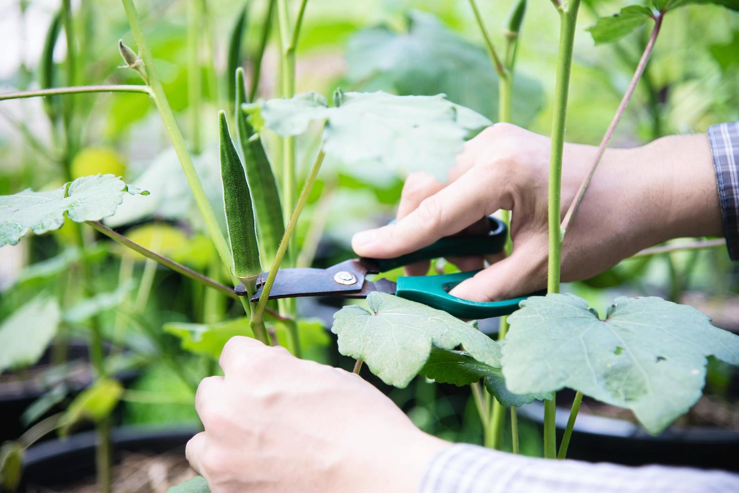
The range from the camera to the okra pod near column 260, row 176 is 55 centimetres.
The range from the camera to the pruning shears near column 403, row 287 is 53 centimetres.
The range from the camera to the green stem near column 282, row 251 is 43 centimetres.
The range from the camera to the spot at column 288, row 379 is 42 centimetres.
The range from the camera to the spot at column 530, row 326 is 41 centimetres.
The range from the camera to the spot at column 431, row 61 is 75 centimetres.
